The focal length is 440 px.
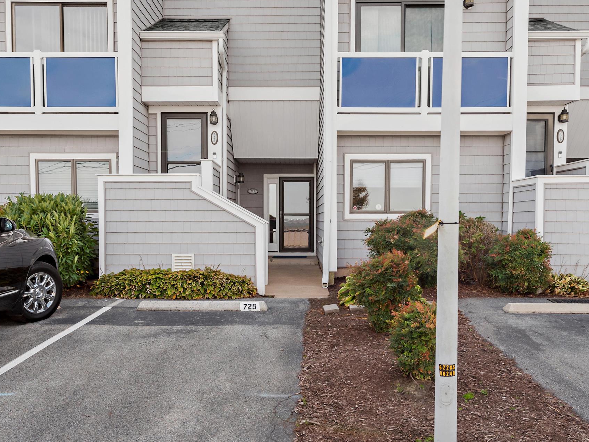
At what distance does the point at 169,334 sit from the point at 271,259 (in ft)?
21.7

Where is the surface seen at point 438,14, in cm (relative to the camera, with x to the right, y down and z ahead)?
(292, -421, 905)

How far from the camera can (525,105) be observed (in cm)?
862

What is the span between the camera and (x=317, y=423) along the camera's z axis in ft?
10.5

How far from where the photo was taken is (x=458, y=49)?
8.33ft

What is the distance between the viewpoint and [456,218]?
253 cm

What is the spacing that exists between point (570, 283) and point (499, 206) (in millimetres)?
2167

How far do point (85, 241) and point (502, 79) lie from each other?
830cm

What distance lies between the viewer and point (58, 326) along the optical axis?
18.0 ft

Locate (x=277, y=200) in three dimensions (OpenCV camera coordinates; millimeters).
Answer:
(-493, -576, 12277)

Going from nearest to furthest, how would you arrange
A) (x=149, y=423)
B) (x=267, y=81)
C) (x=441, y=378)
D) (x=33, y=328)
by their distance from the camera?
(x=441, y=378) → (x=149, y=423) → (x=33, y=328) → (x=267, y=81)

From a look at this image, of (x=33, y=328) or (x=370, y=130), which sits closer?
(x=33, y=328)

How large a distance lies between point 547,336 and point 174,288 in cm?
520

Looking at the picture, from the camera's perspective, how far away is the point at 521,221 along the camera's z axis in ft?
27.7

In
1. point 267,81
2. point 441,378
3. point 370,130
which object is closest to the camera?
point 441,378

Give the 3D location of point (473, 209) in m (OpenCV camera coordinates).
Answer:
(3.63, -0.23, 9.13)

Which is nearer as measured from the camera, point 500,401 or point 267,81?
point 500,401

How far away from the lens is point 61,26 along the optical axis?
8748 mm

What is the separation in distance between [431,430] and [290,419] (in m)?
1.01

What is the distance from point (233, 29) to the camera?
10.8 m

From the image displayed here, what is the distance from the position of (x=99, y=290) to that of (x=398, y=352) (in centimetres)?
535

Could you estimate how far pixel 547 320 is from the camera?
594 cm

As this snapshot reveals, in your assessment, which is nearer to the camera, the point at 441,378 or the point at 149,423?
the point at 441,378
